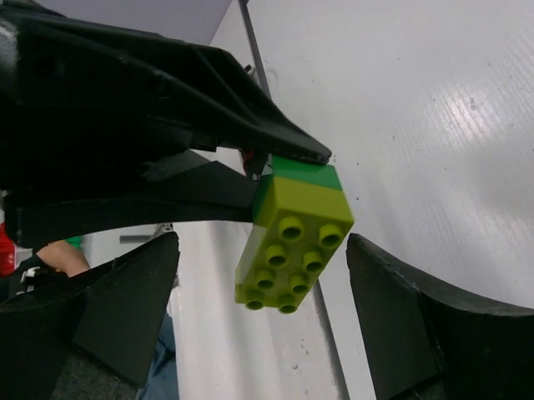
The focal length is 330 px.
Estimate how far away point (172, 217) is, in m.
0.149
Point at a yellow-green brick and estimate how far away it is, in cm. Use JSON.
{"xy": [303, 222], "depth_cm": 12.1}
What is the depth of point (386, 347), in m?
0.093
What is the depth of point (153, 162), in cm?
16.8
